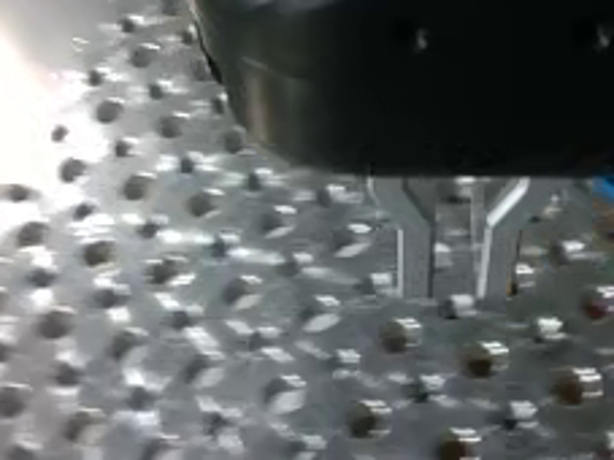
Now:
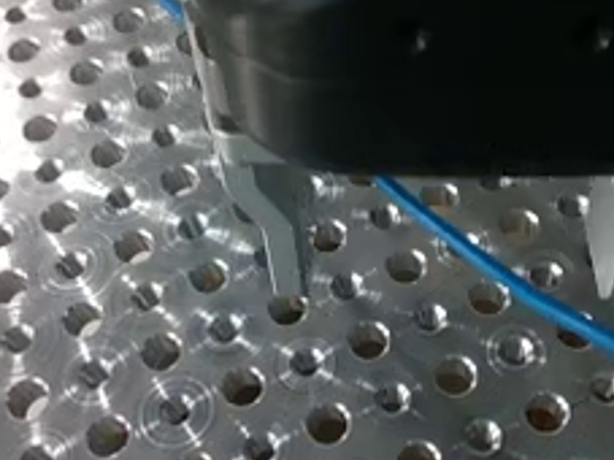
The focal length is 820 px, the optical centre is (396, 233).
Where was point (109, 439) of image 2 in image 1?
[456, 450]
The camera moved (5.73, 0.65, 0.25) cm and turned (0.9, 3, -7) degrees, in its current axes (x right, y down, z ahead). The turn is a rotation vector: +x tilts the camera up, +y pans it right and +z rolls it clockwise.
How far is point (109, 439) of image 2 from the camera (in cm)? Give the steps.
Same point in image 1: (456, 450)
Lens distortion: small
Without the rotation = (456, 450) rotated by (-0.9, -3, 7) degrees = (386, 467)
Parallax in x = 386 - 109 = 277 px
Pixels from centre = 386 - 396 = -10 px
Depth = (focal length * move right - pixels from centre * move ahead) / parallax = (820 * 5.73 - (-10) * 0.25) / 277 = (4698.6 - (-2.5)) / 277 = 4701.1 / 277 = 17.0 cm
